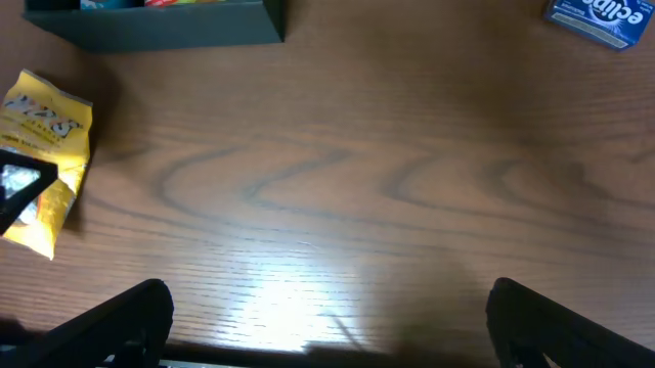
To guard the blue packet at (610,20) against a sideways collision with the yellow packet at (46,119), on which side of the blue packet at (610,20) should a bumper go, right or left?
left

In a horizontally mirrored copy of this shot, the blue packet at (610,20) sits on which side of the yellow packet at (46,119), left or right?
left

